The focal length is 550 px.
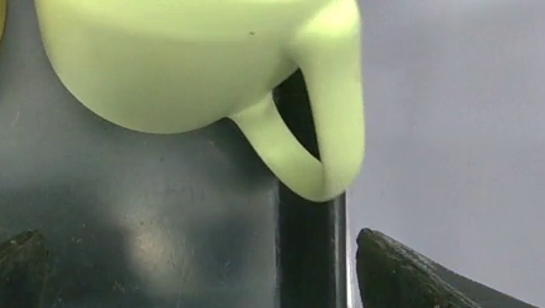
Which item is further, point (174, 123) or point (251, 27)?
point (174, 123)

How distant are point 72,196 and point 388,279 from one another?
4.22 inches

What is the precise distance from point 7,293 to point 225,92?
2.72 inches

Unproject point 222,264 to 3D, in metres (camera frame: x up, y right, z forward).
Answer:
(-0.040, -0.018, 0.193)

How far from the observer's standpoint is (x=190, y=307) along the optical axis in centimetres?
18.8

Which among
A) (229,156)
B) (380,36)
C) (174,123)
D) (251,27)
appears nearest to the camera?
(251,27)

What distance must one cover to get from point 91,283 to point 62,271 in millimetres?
11

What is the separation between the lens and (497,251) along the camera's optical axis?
0.769 ft

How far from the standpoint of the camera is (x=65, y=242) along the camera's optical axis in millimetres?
174

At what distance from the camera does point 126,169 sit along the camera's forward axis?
0.600 feet

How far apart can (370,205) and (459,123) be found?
0.161 ft

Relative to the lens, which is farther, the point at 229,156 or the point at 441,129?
the point at 441,129

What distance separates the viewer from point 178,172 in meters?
0.190

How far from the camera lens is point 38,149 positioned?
0.173 m

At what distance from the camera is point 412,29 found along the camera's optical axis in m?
0.225

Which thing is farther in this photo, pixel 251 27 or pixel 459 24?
pixel 459 24

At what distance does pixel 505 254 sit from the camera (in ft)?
0.773

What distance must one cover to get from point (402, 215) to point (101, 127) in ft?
0.399

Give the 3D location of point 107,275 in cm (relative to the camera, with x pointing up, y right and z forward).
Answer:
(-4.1, -5.6, 17.8)

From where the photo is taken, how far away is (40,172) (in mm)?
173

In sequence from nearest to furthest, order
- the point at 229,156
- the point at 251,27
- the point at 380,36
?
1. the point at 251,27
2. the point at 229,156
3. the point at 380,36

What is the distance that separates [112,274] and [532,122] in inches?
7.18

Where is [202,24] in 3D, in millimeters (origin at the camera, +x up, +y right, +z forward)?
(24, -13, 102)
